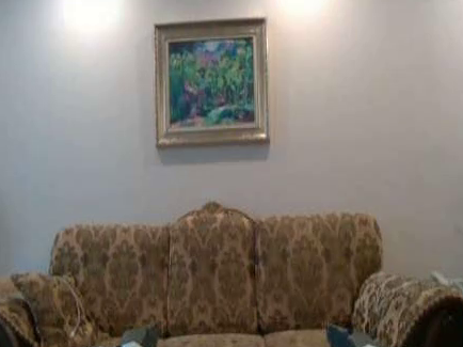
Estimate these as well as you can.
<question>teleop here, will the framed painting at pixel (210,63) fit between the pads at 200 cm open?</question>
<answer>yes</answer>
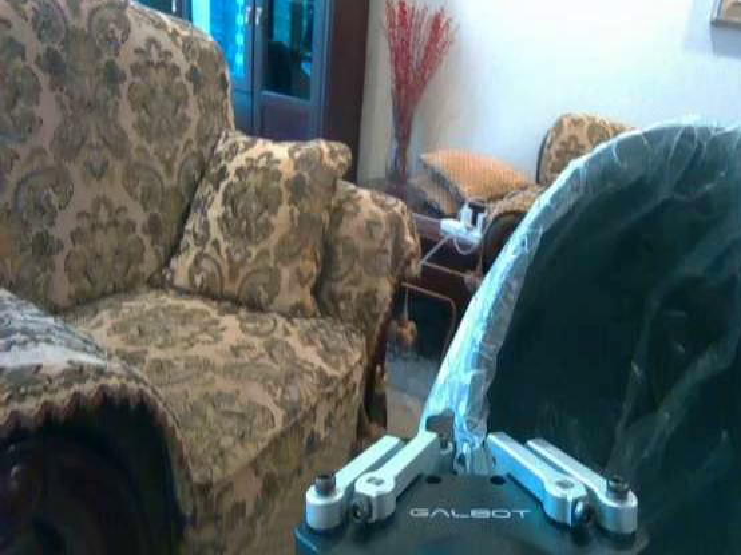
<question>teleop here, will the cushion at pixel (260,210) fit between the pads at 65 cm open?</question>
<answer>yes</answer>
